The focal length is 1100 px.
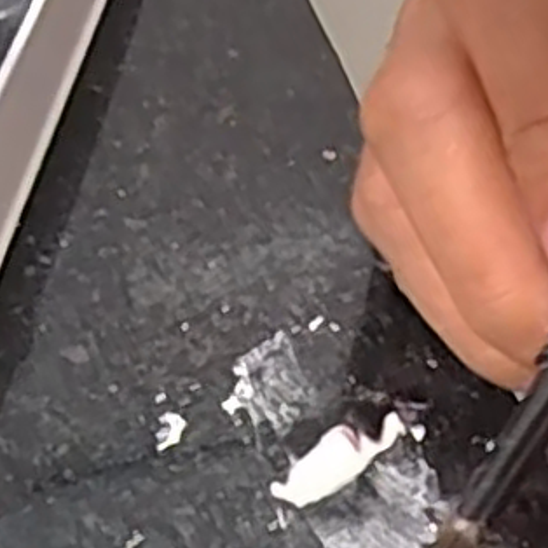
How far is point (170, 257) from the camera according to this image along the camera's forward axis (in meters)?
0.201

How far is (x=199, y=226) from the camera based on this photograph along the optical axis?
8.13 inches

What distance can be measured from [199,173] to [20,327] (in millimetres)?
47

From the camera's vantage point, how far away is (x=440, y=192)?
5.80 inches

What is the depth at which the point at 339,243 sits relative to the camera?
0.203m

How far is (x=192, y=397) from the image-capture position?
18.1cm

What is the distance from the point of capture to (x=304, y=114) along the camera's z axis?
0.226m

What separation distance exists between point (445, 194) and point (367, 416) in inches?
1.83

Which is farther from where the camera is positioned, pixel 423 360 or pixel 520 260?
pixel 423 360

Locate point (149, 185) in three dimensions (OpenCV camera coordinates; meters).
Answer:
(-0.023, -0.017, 0.213)

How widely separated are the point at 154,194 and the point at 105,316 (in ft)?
0.100

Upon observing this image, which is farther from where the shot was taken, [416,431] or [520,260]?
[416,431]

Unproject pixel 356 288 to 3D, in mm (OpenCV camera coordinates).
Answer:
(15, 3, 196)

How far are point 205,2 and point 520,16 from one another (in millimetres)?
130

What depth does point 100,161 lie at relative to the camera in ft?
0.713

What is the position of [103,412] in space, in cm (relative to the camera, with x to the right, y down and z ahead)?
(-2.7, 2.2, 18.0)

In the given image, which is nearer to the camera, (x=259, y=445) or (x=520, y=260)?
(x=520, y=260)

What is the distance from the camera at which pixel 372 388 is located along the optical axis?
7.14 inches

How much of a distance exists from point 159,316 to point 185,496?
3.6 cm

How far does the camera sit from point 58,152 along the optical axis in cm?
21.9
